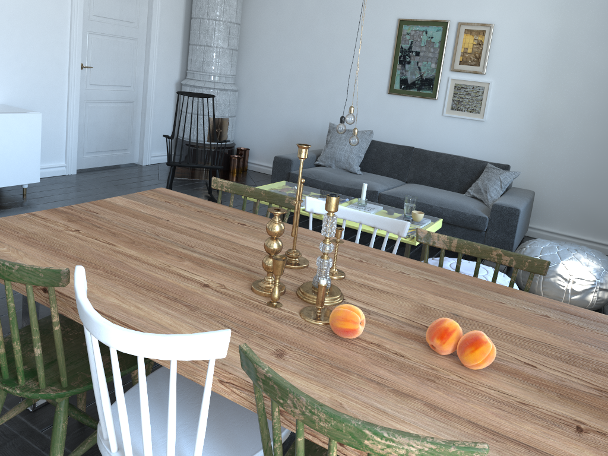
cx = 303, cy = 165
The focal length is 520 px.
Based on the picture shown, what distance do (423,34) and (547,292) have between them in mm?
3080

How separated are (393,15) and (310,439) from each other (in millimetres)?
5266

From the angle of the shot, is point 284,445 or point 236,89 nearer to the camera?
point 284,445

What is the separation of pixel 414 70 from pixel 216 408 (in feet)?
15.7

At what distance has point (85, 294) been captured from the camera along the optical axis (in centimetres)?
115

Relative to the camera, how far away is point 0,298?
9.00 ft

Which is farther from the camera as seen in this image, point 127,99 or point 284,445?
point 127,99

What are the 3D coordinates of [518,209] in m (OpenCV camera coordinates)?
(1.71, 0.35, 4.17)

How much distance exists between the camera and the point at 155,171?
6086 mm

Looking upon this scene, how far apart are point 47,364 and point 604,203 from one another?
4898 mm

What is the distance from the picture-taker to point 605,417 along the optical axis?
111 centimetres

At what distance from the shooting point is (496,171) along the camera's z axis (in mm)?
4741

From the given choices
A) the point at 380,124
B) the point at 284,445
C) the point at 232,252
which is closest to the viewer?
the point at 232,252

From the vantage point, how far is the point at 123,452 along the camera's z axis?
1210 mm

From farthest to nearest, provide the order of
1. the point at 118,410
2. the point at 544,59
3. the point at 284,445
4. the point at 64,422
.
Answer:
the point at 544,59 > the point at 284,445 > the point at 64,422 > the point at 118,410

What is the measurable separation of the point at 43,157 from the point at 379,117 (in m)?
3.55

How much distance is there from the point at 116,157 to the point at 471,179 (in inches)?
155

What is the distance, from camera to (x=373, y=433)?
2.72ft

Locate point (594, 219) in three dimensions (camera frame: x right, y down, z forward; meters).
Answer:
(2.74, 0.51, 4.93)

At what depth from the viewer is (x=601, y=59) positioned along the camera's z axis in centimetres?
478

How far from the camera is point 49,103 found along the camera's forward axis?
5155 mm

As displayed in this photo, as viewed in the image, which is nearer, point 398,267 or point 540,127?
point 398,267

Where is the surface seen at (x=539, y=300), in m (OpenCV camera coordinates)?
(0.76, 0.44, 1.69)
